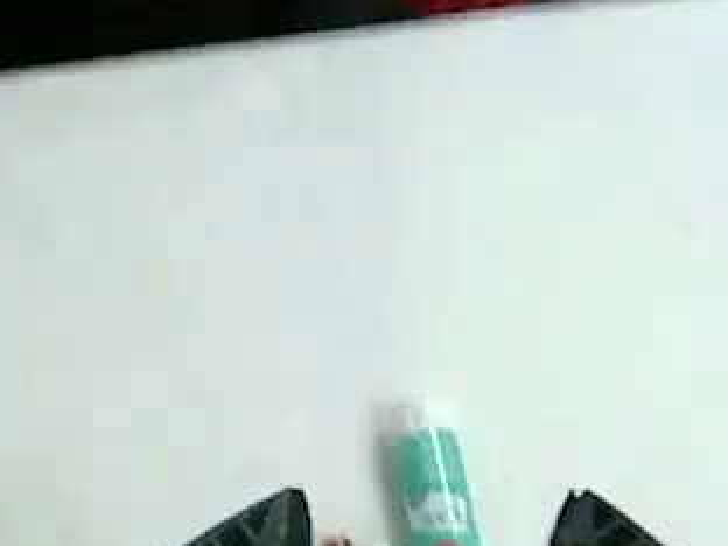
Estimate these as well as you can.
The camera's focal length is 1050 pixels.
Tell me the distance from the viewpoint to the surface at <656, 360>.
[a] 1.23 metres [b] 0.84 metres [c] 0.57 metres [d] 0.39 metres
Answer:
[d] 0.39 metres
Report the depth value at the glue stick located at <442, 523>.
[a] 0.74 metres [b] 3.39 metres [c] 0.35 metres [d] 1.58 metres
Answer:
[c] 0.35 metres
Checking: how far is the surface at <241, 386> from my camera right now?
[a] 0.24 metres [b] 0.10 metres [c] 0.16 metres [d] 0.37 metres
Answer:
[d] 0.37 metres
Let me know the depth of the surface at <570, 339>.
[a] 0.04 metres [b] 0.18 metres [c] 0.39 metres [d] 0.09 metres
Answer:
[c] 0.39 metres
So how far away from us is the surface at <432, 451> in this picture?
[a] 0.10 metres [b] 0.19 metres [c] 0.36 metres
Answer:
[c] 0.36 metres
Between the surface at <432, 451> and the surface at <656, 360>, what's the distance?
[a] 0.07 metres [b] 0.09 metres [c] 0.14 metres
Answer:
[b] 0.09 metres
